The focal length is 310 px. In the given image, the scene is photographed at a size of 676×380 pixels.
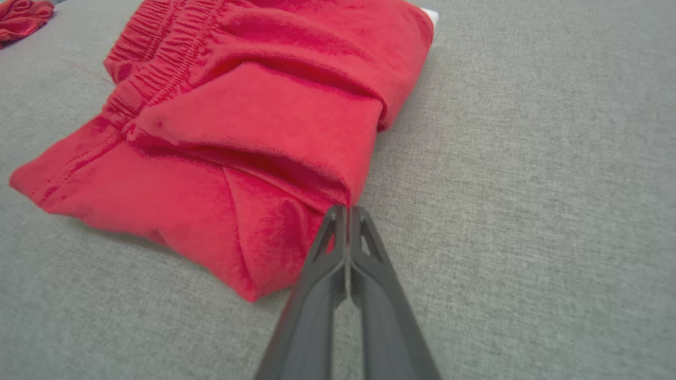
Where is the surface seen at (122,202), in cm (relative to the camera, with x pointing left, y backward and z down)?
(9.2, -13.2, 0.5)

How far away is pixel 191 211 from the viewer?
123 millimetres

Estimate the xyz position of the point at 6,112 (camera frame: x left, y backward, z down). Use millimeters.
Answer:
(257, -230, -60)

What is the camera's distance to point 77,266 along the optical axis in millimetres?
141

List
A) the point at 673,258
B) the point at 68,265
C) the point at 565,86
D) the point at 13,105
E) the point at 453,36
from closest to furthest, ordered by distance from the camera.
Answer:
the point at 673,258
the point at 68,265
the point at 565,86
the point at 453,36
the point at 13,105

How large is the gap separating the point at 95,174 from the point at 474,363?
173 millimetres

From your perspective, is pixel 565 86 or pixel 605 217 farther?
pixel 565 86

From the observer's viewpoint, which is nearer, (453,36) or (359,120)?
(359,120)

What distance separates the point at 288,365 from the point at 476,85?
0.17 meters

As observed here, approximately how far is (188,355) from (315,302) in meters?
0.08

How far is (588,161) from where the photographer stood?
0.14m

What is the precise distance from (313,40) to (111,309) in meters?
0.14

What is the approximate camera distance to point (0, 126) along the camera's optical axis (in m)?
0.22

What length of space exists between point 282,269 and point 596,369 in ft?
0.34

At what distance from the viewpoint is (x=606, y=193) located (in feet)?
0.41

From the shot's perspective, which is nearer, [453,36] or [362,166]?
[362,166]

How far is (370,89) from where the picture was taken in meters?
0.13

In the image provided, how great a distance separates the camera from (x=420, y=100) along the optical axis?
0.17 metres

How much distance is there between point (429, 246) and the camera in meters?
0.12

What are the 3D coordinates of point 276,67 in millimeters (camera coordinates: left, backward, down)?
(26, -133, -52)

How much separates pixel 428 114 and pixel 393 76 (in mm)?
34

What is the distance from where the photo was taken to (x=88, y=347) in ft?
0.39

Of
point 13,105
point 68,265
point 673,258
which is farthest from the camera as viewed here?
point 13,105
